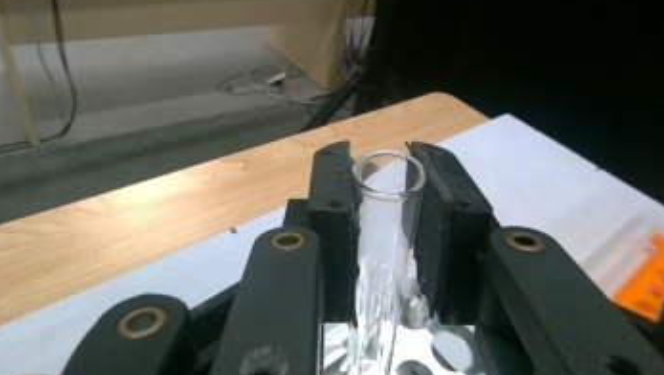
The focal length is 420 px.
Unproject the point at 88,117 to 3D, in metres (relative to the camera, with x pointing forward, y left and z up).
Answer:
(1.501, 0.880, 0.254)

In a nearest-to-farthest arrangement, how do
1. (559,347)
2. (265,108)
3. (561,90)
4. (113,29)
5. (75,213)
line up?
(559,347), (75,213), (561,90), (113,29), (265,108)

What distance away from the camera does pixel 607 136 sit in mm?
998

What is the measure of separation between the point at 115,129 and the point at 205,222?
4.393ft

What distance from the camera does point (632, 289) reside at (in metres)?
0.267

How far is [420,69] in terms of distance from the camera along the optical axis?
1425 millimetres

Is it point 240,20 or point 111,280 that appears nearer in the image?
point 111,280

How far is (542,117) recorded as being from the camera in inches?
44.31

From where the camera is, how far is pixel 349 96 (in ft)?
5.160

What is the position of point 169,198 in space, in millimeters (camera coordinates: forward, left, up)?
(352, 137, -9)

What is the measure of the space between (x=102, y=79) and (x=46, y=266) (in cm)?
169.6

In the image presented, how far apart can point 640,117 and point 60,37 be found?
5.011 ft

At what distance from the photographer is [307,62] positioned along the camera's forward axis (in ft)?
6.503

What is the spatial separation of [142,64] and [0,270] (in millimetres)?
1812

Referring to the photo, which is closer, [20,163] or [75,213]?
[75,213]

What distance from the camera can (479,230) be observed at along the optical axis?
7.8 cm

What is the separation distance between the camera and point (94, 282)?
0.926ft
